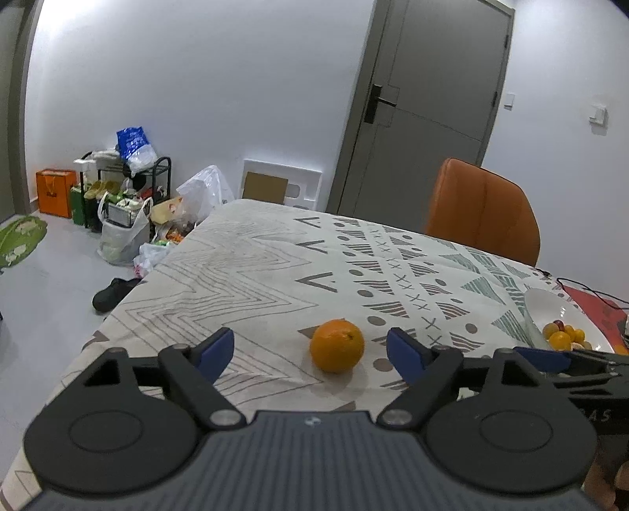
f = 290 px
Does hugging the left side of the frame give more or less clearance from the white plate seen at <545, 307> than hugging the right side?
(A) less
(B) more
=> (B)
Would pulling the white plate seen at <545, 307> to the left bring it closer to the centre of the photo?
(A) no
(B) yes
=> (B)
